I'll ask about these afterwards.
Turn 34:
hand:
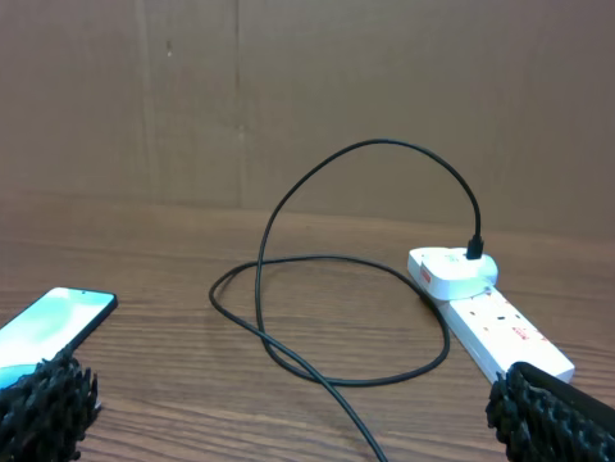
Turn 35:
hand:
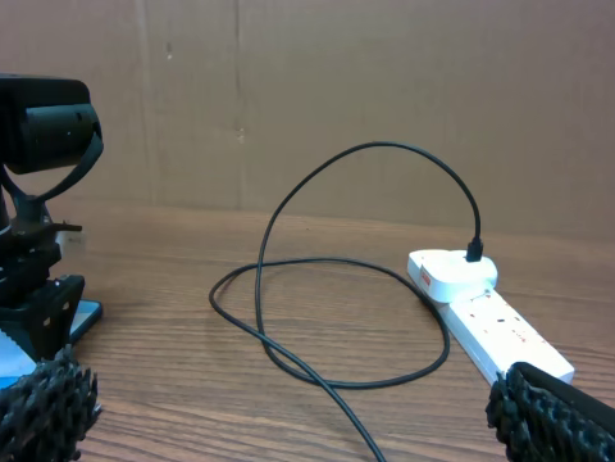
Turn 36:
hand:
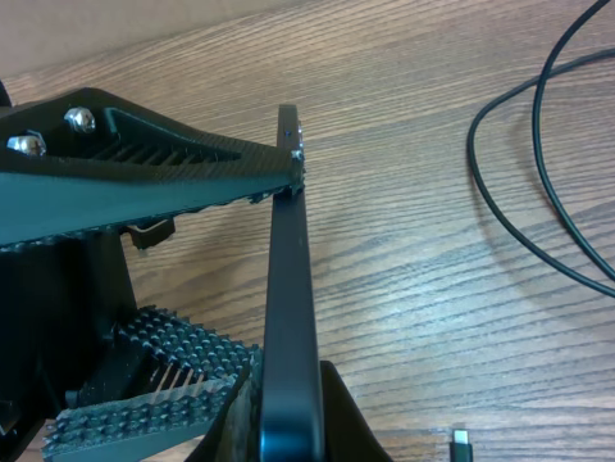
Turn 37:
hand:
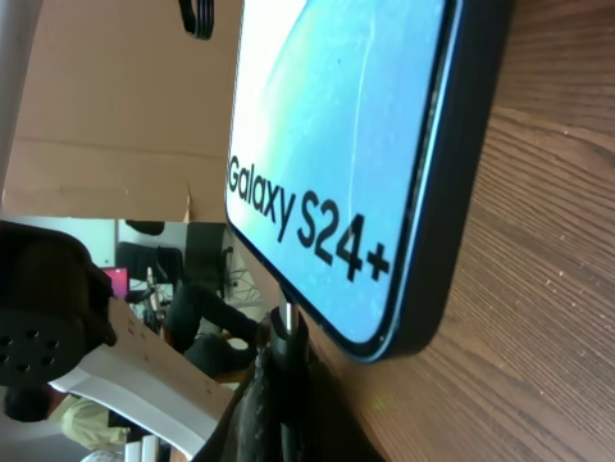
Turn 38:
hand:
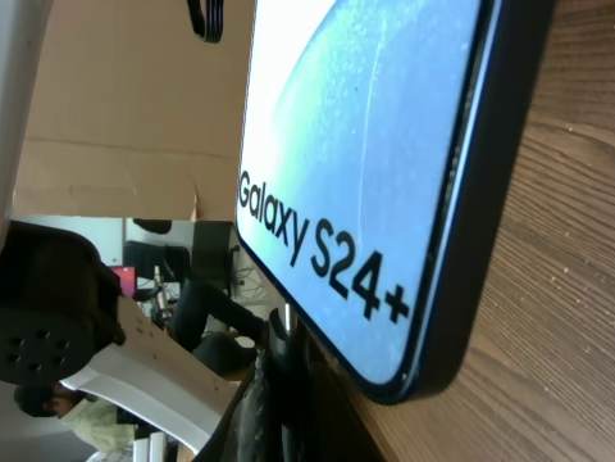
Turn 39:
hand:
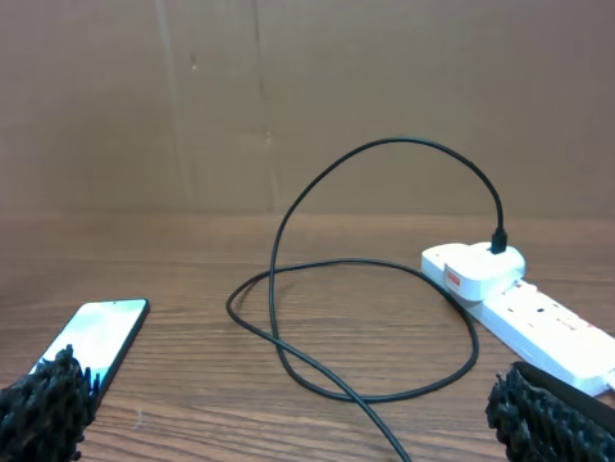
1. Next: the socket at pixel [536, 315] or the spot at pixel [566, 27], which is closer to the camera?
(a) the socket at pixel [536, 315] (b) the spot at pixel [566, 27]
(a) the socket at pixel [536, 315]
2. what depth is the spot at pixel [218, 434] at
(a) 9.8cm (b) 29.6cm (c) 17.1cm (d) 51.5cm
(b) 29.6cm
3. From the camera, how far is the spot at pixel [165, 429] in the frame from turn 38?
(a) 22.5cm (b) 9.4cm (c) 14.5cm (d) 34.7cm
(d) 34.7cm
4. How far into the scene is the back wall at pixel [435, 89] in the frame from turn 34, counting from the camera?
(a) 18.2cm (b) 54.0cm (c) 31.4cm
(b) 54.0cm
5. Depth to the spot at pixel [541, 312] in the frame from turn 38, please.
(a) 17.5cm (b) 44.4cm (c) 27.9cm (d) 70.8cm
(c) 27.9cm
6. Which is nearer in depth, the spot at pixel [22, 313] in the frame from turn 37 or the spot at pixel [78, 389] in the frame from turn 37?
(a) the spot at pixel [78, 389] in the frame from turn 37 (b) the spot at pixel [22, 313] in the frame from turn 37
(b) the spot at pixel [22, 313] in the frame from turn 37
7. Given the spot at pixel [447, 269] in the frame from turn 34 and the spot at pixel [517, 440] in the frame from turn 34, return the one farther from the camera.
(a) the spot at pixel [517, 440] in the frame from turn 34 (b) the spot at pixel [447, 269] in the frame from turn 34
(b) the spot at pixel [447, 269] in the frame from turn 34
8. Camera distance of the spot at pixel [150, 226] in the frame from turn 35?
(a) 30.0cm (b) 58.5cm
(b) 58.5cm
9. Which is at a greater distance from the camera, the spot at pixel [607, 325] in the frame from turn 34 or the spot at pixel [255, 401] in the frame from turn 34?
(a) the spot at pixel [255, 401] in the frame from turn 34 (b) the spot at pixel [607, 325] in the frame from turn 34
(b) the spot at pixel [607, 325] in the frame from turn 34
